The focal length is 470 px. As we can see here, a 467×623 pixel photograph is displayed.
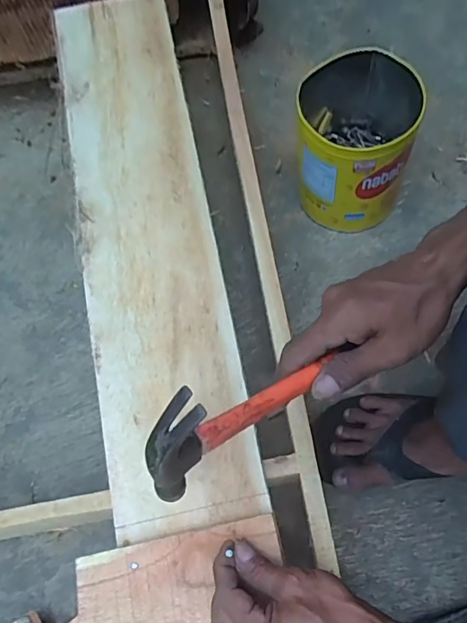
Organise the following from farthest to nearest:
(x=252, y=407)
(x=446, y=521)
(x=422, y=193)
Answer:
(x=422, y=193) → (x=446, y=521) → (x=252, y=407)

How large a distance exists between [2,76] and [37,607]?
2.585 ft

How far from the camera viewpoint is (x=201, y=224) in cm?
56.0

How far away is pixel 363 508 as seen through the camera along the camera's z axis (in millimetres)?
529

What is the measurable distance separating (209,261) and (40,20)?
448mm

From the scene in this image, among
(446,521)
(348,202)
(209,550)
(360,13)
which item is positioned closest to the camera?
(209,550)

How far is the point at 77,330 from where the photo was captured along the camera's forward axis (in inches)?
27.08

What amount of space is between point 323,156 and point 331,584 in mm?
473

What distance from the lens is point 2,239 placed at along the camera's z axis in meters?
0.76

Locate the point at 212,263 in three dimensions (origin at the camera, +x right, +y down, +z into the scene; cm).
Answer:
(-2.0, -4.6, 53.5)

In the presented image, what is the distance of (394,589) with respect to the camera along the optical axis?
48.4 centimetres

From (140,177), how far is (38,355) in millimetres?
276

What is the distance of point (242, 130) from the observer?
650 millimetres

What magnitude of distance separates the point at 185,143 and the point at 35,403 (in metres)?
0.38

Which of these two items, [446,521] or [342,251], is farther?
[342,251]

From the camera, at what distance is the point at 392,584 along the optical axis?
486 mm

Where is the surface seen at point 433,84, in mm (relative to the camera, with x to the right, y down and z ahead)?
(333, -361, 825)

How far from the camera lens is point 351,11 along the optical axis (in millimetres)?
876

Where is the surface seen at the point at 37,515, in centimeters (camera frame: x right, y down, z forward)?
(-19.4, 20.7, 46.2)

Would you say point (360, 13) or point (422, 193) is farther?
point (360, 13)

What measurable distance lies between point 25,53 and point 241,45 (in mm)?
330

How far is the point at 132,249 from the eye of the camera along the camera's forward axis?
55.2cm

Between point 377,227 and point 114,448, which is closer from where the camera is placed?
point 114,448
